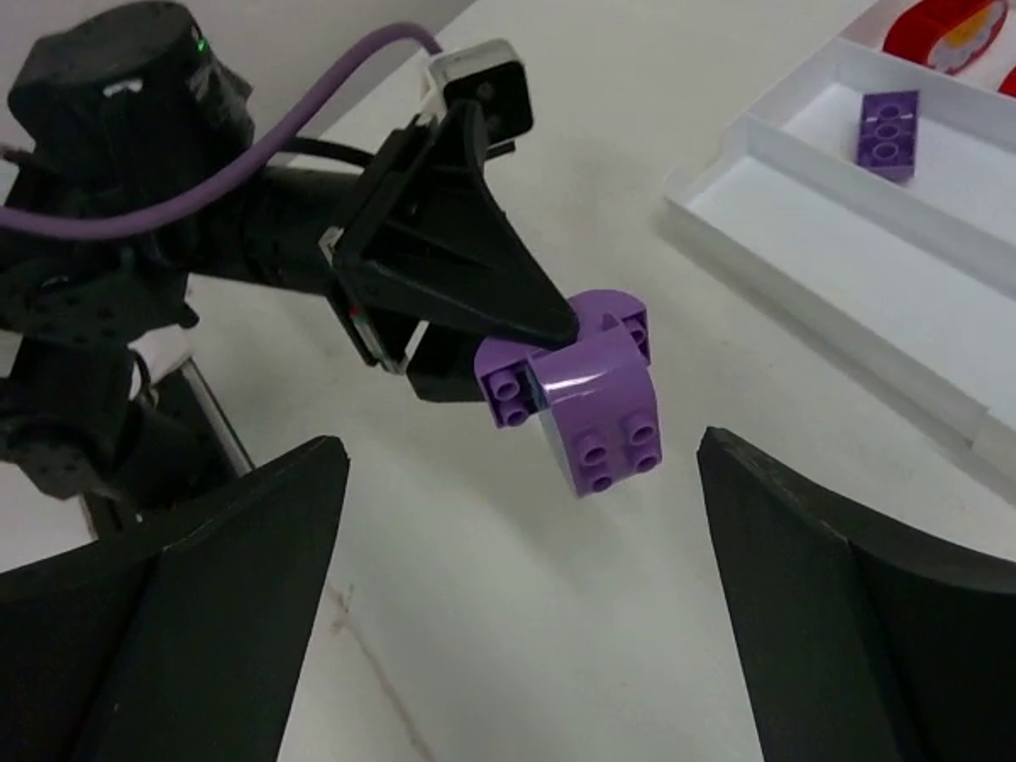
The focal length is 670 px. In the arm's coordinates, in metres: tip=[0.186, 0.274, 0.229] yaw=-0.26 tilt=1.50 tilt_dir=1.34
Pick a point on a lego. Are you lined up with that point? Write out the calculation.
Lego: at (591, 393)
Spot straight below the gripper: (693, 649)
Error right in the picture ≈ 0.005 m (measured in the arm's xy plane; from this camera angle, the point appears left of the landing spot)
Error up in the picture ≈ 0.040 m
Picture right, in the arm's axes = (cos(yaw), sin(yaw)) = (cos(-0.26), sin(-0.26)) = (0.966, -0.257)
Picture up, in the arm's axes = (-sin(yaw), cos(yaw)) = (0.257, 0.966)
Move = error right × picture right + error up × picture up = 0.005 × (0.966, -0.257) + 0.040 × (0.257, 0.966) = (0.015, 0.037) m
New position = tip + move = (0.186, 0.274) + (0.015, 0.037) = (0.201, 0.311) m
Length of the move = √(0.015² + 0.037²) = 0.040 m
Lined up (within 0.02 m)? 0.040 ≥ 0.02, so no
